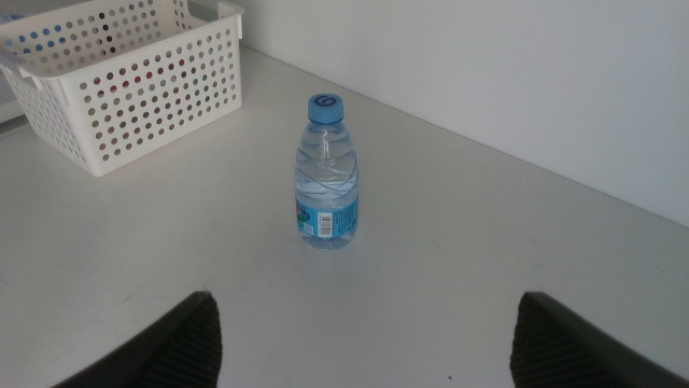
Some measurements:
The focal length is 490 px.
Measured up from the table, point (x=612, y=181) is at 19 mm.
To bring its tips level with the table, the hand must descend 273 mm.
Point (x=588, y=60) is 152 mm above the table.
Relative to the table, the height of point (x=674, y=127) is 109 mm.
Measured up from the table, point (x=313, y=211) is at 57 mm.
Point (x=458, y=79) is 79 mm above the table.
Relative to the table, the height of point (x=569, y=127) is 65 mm.
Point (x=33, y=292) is 0 mm above the table.
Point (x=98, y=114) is 90 mm above the table.
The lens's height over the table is 372 mm.
